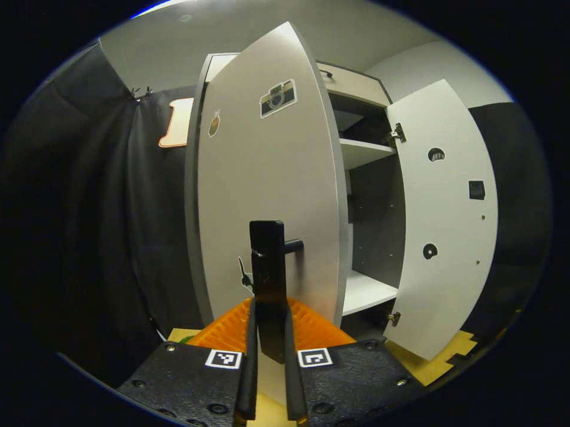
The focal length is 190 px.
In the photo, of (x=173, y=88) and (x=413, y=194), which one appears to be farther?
(x=173, y=88)

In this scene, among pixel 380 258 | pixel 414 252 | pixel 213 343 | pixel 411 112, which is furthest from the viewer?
pixel 380 258

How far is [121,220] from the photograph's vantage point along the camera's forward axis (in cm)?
49.7

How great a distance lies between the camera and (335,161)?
115mm

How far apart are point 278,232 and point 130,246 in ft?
2.291

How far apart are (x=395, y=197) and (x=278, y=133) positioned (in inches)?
13.68

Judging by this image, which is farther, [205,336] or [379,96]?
[379,96]

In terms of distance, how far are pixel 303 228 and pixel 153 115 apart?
780mm

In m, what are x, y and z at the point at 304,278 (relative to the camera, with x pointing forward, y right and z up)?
(0.136, 0.015, -0.056)

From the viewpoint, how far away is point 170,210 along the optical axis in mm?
563

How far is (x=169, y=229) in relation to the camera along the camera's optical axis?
1.855 feet

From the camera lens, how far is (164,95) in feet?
1.679

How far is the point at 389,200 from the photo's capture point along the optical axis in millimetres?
396

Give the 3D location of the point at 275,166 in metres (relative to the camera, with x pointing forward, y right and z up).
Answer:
(0.145, -0.007, 0.042)

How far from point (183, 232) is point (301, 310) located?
588 mm

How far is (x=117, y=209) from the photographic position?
48.7 cm

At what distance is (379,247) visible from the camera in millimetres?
437

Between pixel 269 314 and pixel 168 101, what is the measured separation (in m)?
0.840

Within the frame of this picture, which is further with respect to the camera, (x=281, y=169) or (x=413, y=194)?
(x=413, y=194)

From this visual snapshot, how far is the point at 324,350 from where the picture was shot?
63 millimetres

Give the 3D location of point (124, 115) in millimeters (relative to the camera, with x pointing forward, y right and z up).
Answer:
(473, -654, 478)

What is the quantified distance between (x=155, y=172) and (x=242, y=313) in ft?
2.120

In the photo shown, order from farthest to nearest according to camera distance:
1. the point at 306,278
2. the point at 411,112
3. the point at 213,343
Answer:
the point at 411,112 > the point at 306,278 > the point at 213,343
